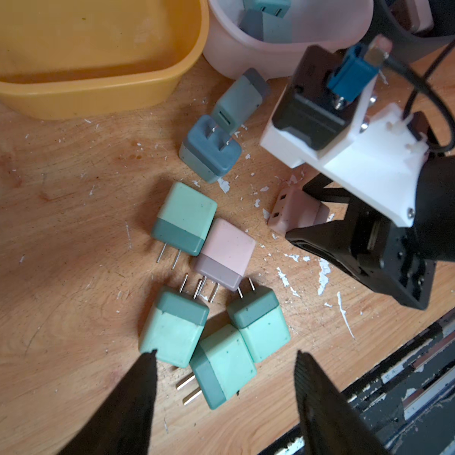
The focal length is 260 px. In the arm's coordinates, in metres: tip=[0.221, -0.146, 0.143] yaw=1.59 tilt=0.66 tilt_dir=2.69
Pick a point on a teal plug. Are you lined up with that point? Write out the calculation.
Teal plug: at (255, 311)
Going straight down, the gripper lands at: (177, 307)
Offset right in the image ≈ 0.064 m
Offset up in the image ≈ -0.008 m
Image right, in the arm's axes = (cos(yaw), sin(yaw)) = (cos(1.59), sin(1.59)) = (-0.019, 1.000)
Image up, in the arm's axes = (-sin(yaw), cos(yaw)) = (-1.000, -0.019)
Move = offset right * image right + offset up * image up = 0.064 * (-0.019, 1.000) + (-0.008) * (-1.000, -0.019) = (0.007, 0.064) m
New position = tip + move = (0.221, -0.146) + (0.007, 0.064) = (0.228, -0.082) m
Distance to move = sqrt(0.007^2 + 0.064^2) = 0.064 m
Lined up (within 0.02 m)? 0.064 >= 0.02, so no
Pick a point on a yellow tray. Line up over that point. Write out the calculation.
Yellow tray: at (68, 59)
Going straight down, the gripper lands at: (177, 307)
Offset right in the image ≈ -0.087 m
Offset up in the image ≈ 0.181 m
Image right, in the arm's axes = (cos(yaw), sin(yaw)) = (cos(1.59), sin(1.59)) = (-0.019, 1.000)
Image up, in the arm's axes = (-sin(yaw), cos(yaw)) = (-1.000, -0.019)
Move = offset right * image right + offset up * image up = -0.087 * (-0.019, 1.000) + 0.181 * (-1.000, -0.019) = (-0.179, -0.090) m
New position = tip + move = (0.221, -0.146) + (-0.179, -0.090) = (0.042, -0.236) m
Distance to move = sqrt((-0.179)^2 + (-0.090)^2) = 0.200 m
Lined up to begin with (within 0.02 m)? 0.200 >= 0.02, so no
